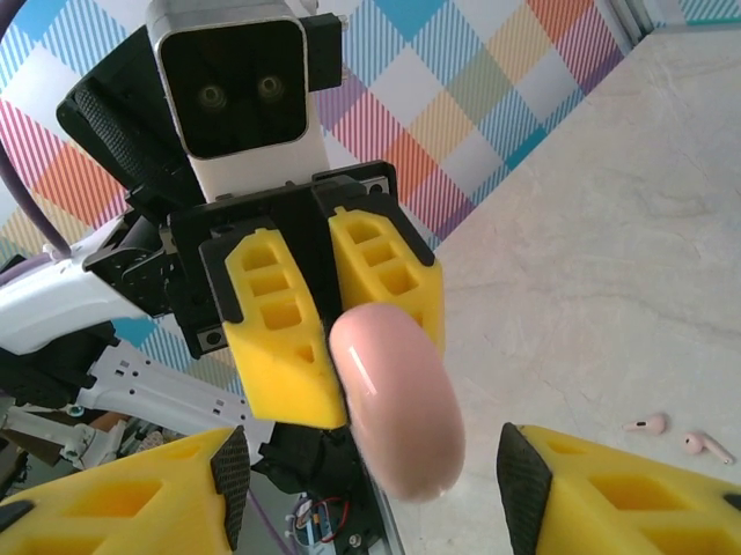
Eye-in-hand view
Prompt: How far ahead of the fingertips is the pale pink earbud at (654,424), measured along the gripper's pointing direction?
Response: 0.214 metres

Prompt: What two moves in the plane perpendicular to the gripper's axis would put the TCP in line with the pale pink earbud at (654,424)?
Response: right 0.236 metres, down 0.200 metres

